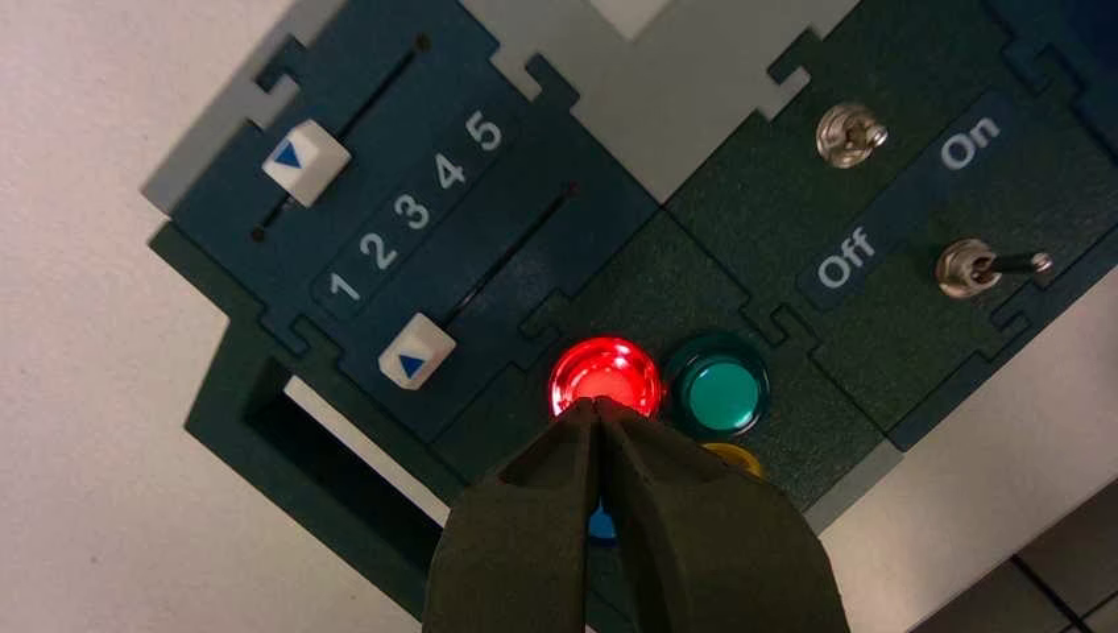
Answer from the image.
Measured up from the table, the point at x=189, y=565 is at 0 mm.
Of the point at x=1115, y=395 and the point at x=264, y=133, the point at x=264, y=133 is higher.
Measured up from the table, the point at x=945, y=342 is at 85 mm.
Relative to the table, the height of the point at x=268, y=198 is 86 mm.
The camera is 249 mm above the table.
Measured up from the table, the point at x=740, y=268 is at 85 mm.
